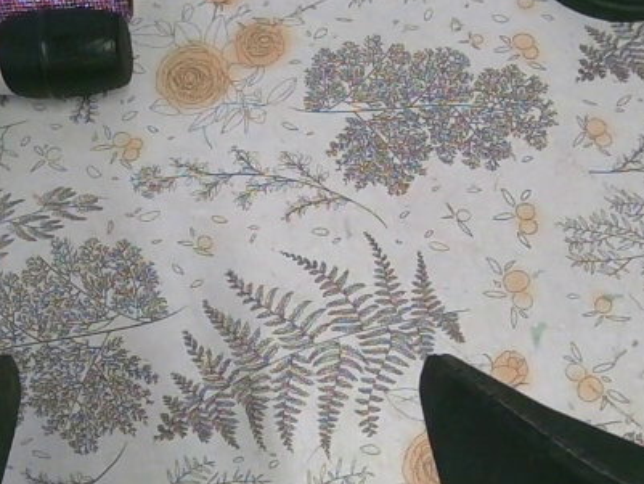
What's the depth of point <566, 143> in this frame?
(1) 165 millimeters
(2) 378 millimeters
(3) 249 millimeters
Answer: 2
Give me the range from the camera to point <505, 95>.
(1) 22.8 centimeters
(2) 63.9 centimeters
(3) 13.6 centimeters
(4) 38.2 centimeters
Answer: 4
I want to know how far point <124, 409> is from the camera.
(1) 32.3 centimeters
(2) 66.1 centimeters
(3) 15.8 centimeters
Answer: 1
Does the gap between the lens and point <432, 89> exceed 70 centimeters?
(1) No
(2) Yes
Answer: 1
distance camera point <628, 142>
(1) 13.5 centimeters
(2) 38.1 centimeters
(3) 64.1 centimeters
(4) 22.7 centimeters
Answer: 2
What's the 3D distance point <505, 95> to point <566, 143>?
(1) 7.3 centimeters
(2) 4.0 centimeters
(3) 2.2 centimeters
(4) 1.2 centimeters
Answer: 2
